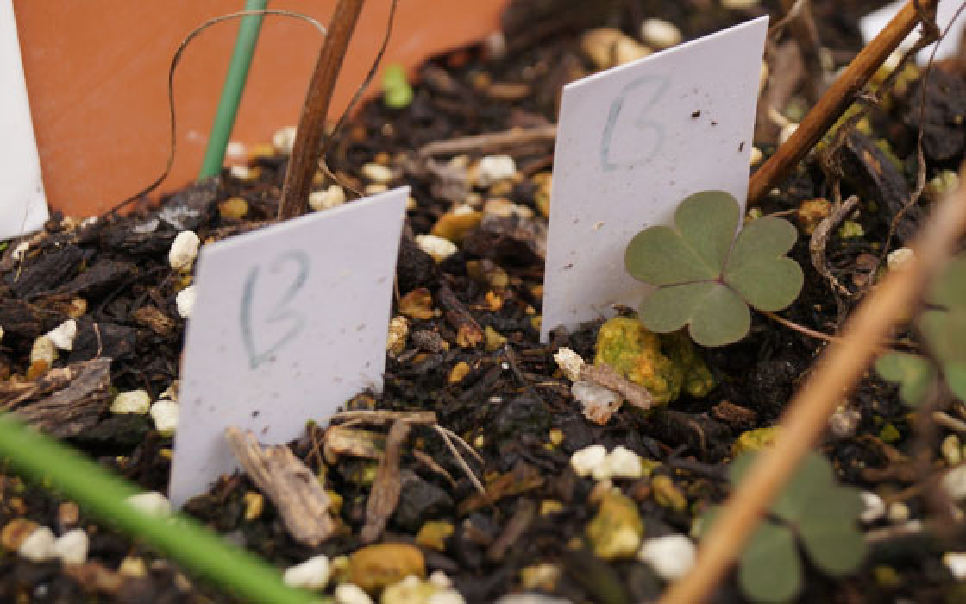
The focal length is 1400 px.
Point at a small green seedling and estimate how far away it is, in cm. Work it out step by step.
Position in the image: (713, 270)
Opposite edges: (635, 278), (794, 261)
Size in the image = √((794 - 635)² + (278 - 261)²) = 160 px
Real size ≈ 1.6 cm
Depth = focal length · real size / size in the image = 1400 · 1.6 / 160 = 14.0 cm
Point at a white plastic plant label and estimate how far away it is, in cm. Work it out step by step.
Position in the image: (644, 163)
Opposite edges: (540, 335), (761, 18)
Size in the image = √((761 - 540)² + (335 - 18)²) = 386 px
Real size ≈ 3.9 cm
Depth = focal length · real size / size in the image = 1400 · 3.9 / 386 = 14.1 cm
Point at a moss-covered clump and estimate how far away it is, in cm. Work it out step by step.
Position in the image: (652, 359)
Opposite edges: (597, 333), (713, 387)
Size in the image = √((713 - 597)² + (387 - 333)²) = 128 px
Real size ≈ 1.3 cm
Depth = focal length · real size / size in the image = 1400 · 1.3 / 128 = 14.2 cm
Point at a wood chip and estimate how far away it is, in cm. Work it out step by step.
Position in the image: (285, 487)
Opposite edges: (235, 428), (328, 537)
Size in the image = √((328 - 235)² + (537 - 428)²) = 143 px
Real size ≈ 1.3 cm
Depth = focal length · real size / size in the image = 1400 · 1.3 / 143 = 12.7 cm
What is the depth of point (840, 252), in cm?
14.9
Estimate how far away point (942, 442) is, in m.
0.127
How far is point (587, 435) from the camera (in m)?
0.132
